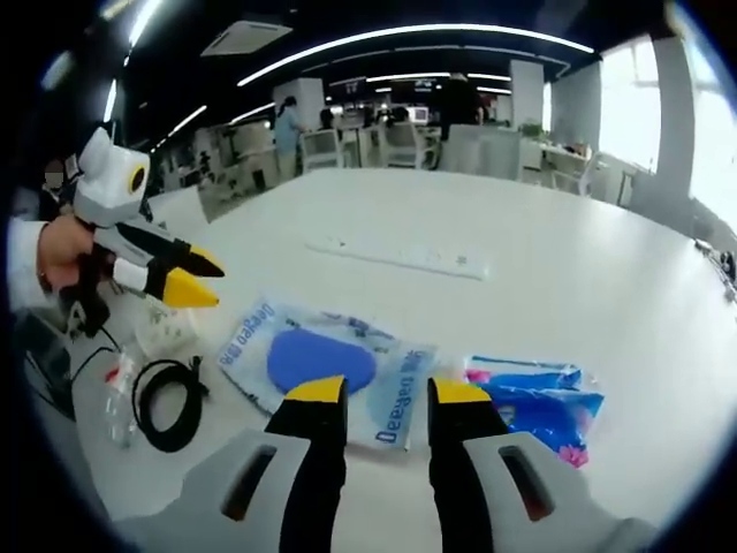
Q1. Which one is more in the foreground, the spot at 192,339 or the spot at 261,160?
A1. the spot at 192,339

Q2. distance camera the spot at 396,316
[centimetres]
A2. 26.7 cm

Q3. At what distance from the camera does the spot at 423,76 appear (centimetres)?
A3. 391.6 cm

